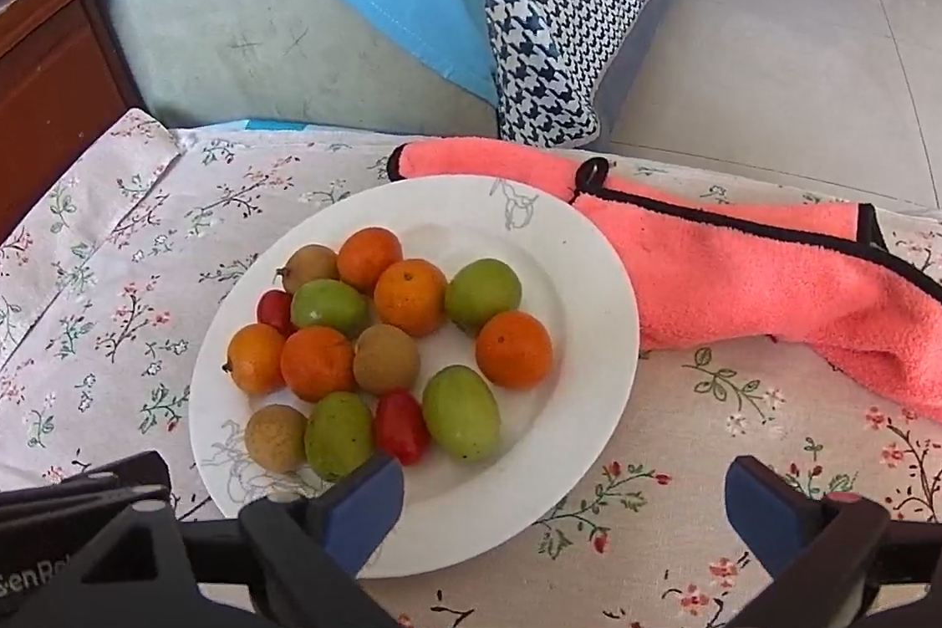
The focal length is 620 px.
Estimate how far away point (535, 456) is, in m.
0.228
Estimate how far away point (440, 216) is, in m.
0.314
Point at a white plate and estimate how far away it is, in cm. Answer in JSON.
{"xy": [462, 508], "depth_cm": 21.8}
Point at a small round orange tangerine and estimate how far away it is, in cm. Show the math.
Position in the image: (411, 289)
Opposite edges: (406, 331), (412, 260)
Size in the image = sqrt((412 - 406)**2 + (331 - 260)**2) = 71 px
Actual size ~ 3.1 cm
Distance from the camera = focal length * actual size / size in the image = 620 * 3.1 / 71 = 27.1 cm
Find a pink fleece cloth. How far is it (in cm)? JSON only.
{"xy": [811, 274], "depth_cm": 23.7}
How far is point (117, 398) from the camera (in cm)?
26.8
